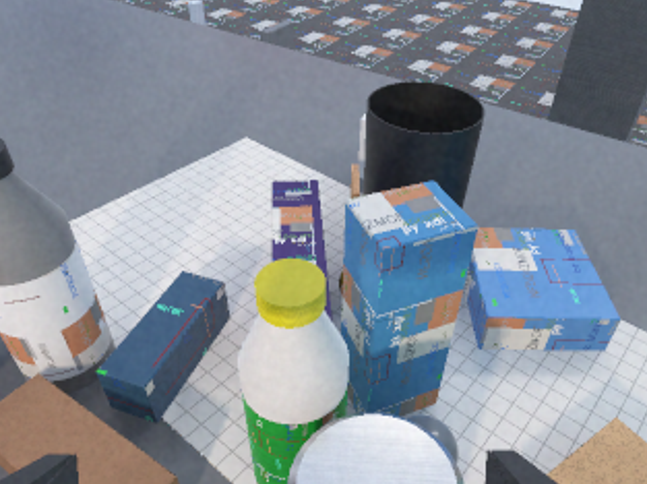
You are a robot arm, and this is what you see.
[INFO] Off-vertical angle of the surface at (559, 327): 3 deg
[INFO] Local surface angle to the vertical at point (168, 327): 90 deg
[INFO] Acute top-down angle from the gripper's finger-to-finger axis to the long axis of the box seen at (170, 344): 70 deg
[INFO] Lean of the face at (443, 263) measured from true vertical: 0 deg
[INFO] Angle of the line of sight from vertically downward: 51 deg
